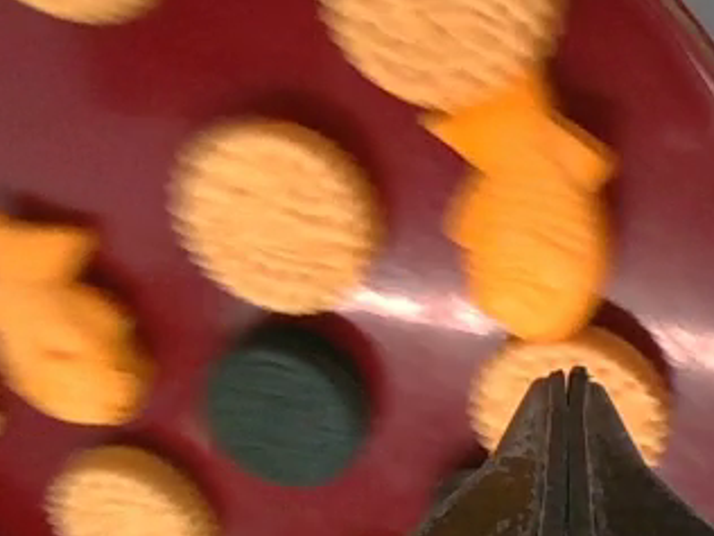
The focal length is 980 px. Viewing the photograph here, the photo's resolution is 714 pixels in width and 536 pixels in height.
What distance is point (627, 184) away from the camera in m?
0.209

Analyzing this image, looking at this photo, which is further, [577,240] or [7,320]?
[7,320]

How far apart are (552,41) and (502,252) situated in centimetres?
4.6

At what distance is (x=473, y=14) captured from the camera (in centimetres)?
19.4

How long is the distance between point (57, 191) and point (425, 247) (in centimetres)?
10.0

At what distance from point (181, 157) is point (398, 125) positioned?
0.058m

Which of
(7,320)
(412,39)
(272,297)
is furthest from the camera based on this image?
(7,320)

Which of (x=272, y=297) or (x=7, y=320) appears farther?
(x=7, y=320)

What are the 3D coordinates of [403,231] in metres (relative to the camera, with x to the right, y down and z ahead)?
(0.012, -0.009, 0.238)

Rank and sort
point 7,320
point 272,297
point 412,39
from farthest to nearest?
1. point 7,320
2. point 272,297
3. point 412,39

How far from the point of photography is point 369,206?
0.765 feet

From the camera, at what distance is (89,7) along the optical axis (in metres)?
0.235

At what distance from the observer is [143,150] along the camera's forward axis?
25.7cm

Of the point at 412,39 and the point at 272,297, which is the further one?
the point at 272,297

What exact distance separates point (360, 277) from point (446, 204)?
0.090 ft

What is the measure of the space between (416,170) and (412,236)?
0.056 ft

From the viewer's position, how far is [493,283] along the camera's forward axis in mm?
217

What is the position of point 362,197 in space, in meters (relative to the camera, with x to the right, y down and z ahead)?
(0.002, -0.016, 0.231)

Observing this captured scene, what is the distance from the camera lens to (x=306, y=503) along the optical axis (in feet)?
0.952

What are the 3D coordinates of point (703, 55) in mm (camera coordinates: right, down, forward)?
(63, -39, 170)

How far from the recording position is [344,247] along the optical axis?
0.235 m

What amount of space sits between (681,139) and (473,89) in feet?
0.149

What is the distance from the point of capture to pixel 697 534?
8.3 centimetres
